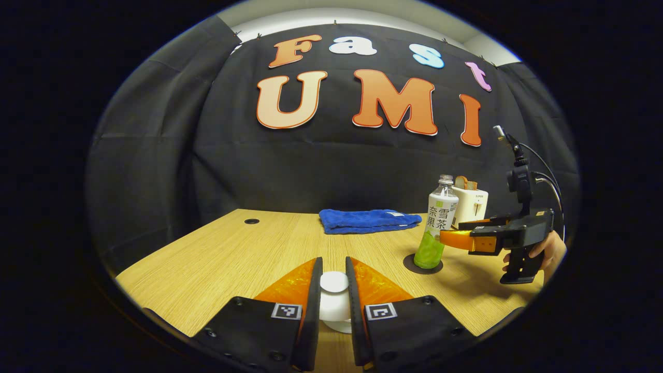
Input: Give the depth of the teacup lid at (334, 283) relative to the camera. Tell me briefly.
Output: Estimated at 10.5 centimeters.
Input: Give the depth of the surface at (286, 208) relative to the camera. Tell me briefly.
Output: Estimated at 70.8 centimeters.
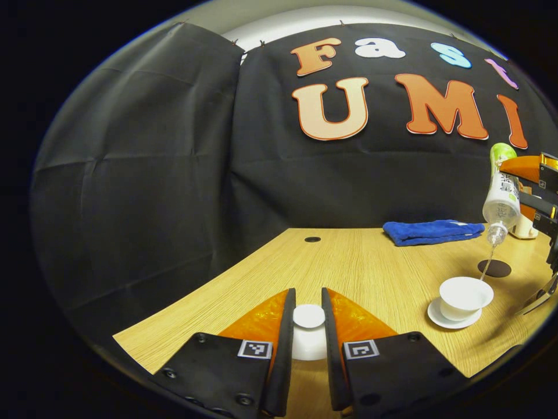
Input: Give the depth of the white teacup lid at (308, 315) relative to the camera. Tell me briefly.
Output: Estimated at 10.2 centimeters.
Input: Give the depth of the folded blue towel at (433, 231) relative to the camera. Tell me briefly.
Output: Estimated at 43.4 centimeters.
